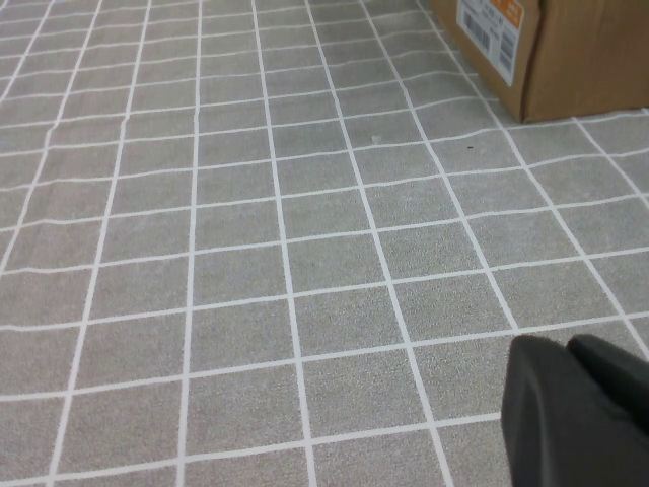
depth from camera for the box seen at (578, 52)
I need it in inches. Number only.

14.3

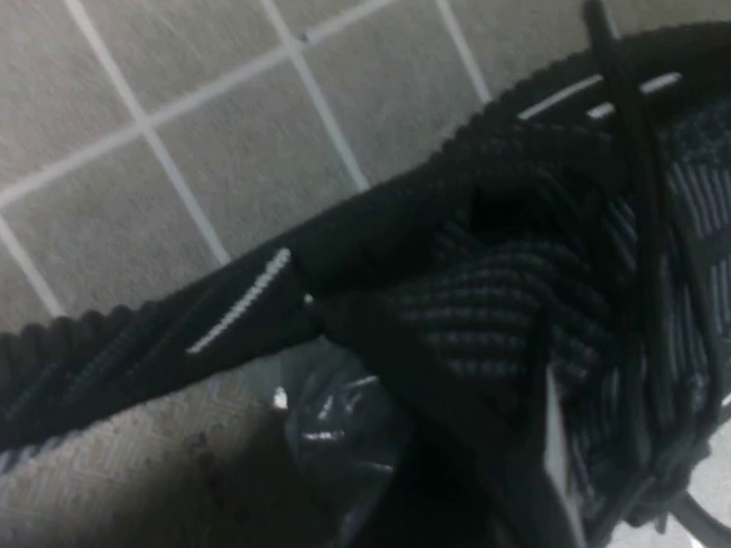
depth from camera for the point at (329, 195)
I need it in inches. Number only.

7.3

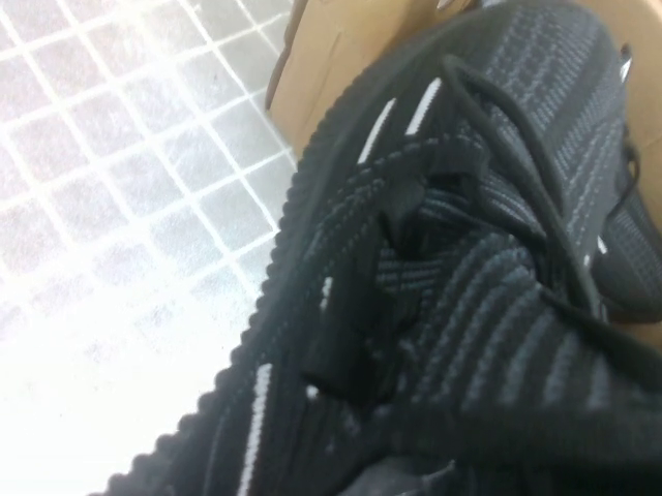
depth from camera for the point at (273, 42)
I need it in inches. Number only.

18.7

